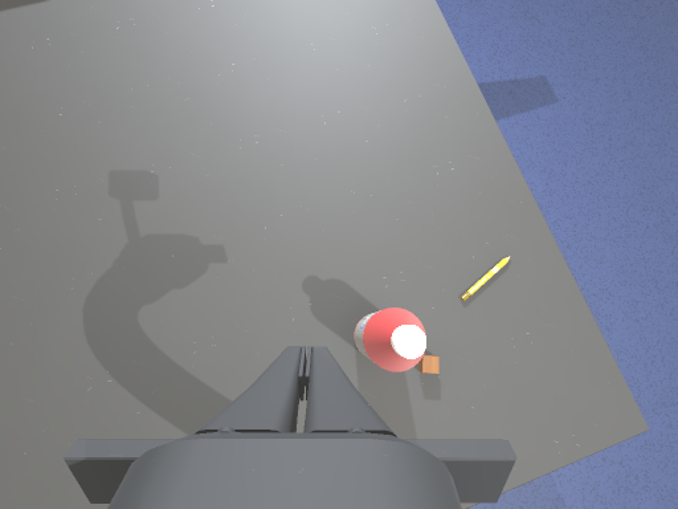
distance camera the bottle at [382, 338]
(Unit: millimeters) Format: JSON
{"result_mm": 330}

Quick one: depth of the cube at [429, 365]? (Unit: millimeters) Format: JSON
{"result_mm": 473}

What's the 3D distance the cube at [429, 365] to the bottle at [382, 338]? (Unit: millimeters) Format: JSON
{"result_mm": 184}

Work out how far the pencil at [485, 279] is from the camera's viewpoint. (Unit: millimeters) Format: JSON
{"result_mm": 520}

Of pixel [646, 256] and pixel [209, 131], which sits deeper in the scene? Format: JSON
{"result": "pixel [646, 256]"}

Of pixel [207, 98] and pixel [446, 496], which is a longer way from the camera? Format: JSON
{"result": "pixel [207, 98]"}

